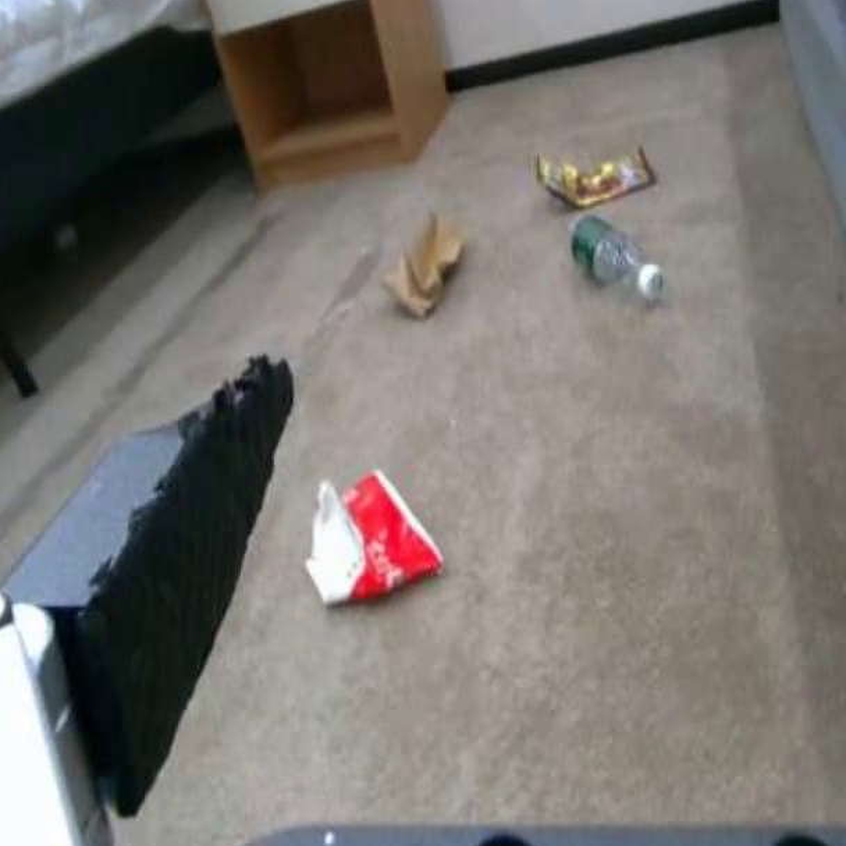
Operator: how long is the bottle actually, not in the image
Answer in centimetres.
Robot: 15.4
Operator: Which is at less depth: the red-and-white packet or the bottle?
Robot: red-and-white packet
Operator: Between the bottle at pixel (607, 252) and the gold wrapper at pixel (621, 176), how far is it, in centimetres?
Robot: 28.6
